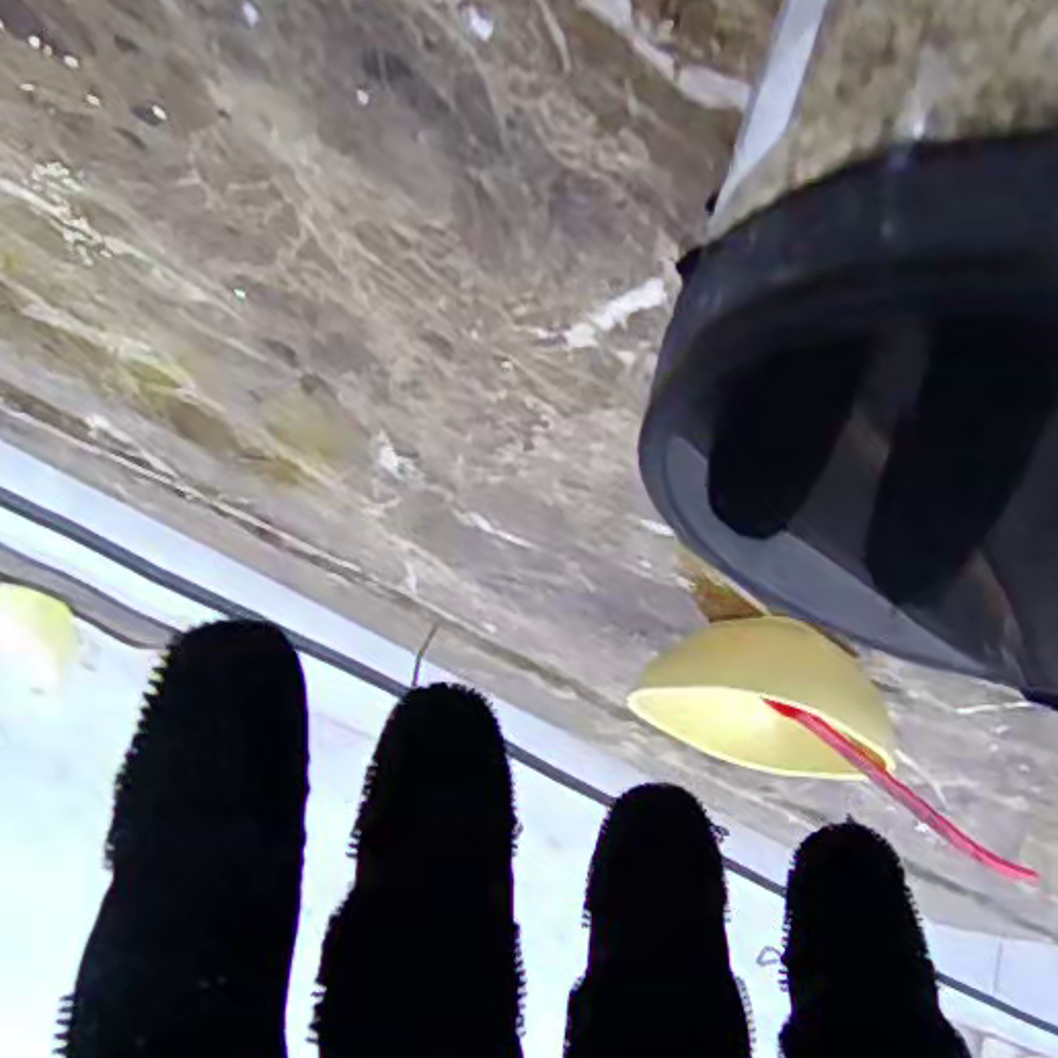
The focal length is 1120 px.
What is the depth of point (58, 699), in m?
0.47
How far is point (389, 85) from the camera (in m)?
0.21
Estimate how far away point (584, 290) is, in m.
0.25
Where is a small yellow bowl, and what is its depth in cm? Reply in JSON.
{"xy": [759, 660], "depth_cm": 39.7}
